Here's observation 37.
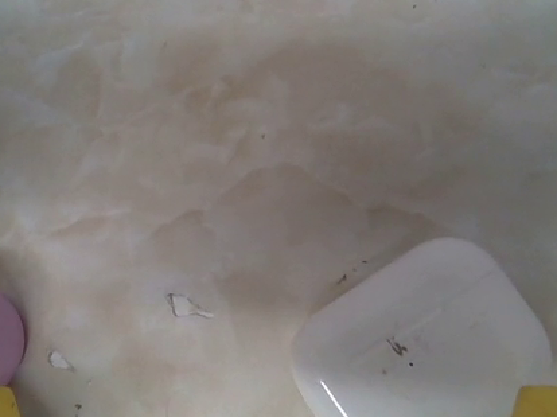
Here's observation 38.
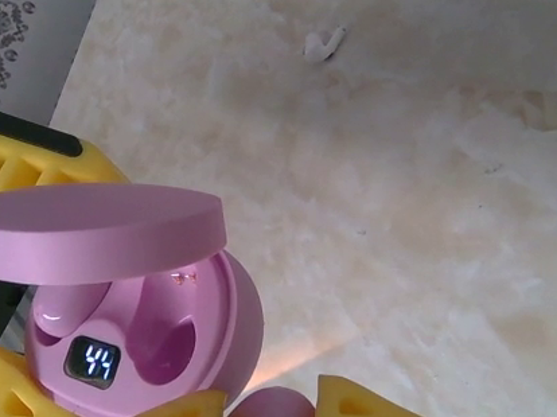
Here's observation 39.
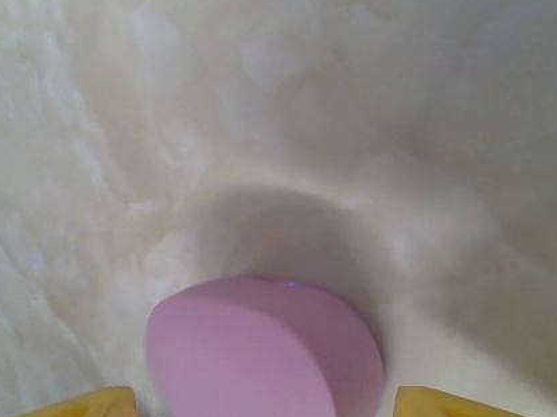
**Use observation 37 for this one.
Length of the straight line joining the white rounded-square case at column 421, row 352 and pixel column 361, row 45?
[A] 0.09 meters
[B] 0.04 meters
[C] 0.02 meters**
A

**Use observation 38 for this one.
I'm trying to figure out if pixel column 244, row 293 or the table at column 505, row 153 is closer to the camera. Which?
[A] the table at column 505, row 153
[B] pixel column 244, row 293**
B

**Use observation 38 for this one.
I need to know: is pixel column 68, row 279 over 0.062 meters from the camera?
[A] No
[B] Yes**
B

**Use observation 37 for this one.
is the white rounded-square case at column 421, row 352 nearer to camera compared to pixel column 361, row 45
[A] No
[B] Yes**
B

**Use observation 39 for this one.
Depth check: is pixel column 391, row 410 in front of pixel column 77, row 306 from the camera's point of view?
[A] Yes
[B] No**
A

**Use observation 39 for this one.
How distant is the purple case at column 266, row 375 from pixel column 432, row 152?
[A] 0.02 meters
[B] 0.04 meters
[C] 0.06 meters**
C

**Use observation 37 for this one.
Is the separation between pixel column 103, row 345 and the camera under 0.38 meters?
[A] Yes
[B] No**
A

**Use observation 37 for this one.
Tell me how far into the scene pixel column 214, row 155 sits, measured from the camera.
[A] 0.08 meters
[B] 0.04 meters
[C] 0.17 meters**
C

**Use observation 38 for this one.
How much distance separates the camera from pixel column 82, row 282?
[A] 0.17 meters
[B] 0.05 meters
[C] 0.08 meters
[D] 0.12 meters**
C

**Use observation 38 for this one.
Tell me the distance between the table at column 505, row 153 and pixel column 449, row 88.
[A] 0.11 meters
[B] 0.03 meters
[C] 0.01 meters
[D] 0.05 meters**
D

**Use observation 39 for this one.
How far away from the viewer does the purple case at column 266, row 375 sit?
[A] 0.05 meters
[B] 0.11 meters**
B

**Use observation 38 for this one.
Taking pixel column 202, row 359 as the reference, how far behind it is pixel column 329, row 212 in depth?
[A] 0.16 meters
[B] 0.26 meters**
B

